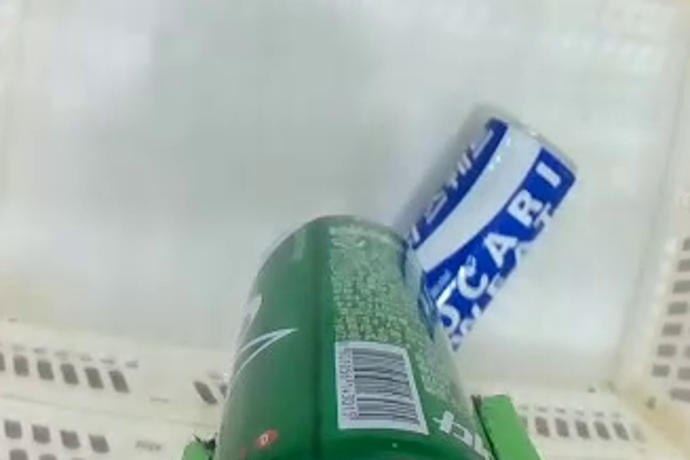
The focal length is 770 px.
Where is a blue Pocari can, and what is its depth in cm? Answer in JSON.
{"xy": [494, 224], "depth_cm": 36.2}
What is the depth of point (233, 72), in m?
0.36
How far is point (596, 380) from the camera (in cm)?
41.8
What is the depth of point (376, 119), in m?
0.38
